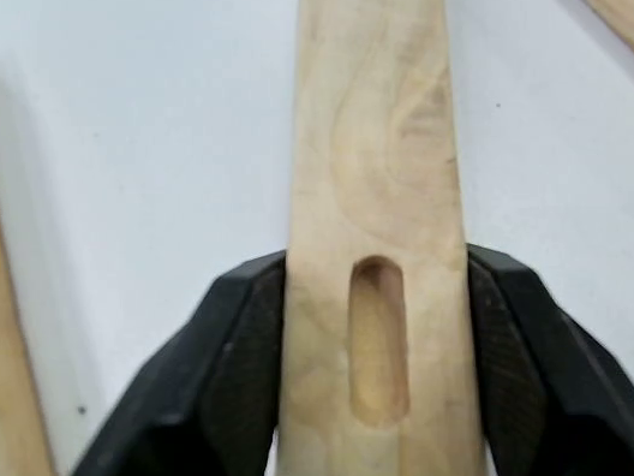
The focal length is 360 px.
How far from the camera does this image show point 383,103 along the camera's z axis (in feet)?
0.305

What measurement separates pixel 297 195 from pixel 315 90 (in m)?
0.030

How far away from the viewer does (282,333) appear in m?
0.081

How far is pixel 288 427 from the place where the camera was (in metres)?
0.071

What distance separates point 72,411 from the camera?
3.95 inches

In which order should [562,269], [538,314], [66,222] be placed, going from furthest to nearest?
[66,222]
[562,269]
[538,314]

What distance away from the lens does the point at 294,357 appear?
7.7cm

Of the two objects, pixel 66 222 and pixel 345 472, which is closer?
pixel 345 472

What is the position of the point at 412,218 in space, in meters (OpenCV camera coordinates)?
(0.022, -0.005, 0.081)

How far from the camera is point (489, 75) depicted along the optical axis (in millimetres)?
108

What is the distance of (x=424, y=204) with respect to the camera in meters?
0.082

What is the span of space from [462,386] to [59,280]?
4.38 inches

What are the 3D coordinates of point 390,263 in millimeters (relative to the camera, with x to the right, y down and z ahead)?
(16, 6, 78)

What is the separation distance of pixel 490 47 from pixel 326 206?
0.257ft

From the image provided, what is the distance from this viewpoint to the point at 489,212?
0.312ft

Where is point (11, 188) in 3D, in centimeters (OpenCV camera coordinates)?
(-9.4, -1.5, 12.4)

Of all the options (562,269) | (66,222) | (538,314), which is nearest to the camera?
(538,314)

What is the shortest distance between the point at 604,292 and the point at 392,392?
0.065 m

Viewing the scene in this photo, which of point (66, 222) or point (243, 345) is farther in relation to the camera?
point (66, 222)

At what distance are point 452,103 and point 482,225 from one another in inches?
1.38

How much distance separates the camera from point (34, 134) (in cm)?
13.0

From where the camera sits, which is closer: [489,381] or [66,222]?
[489,381]

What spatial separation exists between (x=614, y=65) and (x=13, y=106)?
7.85 inches
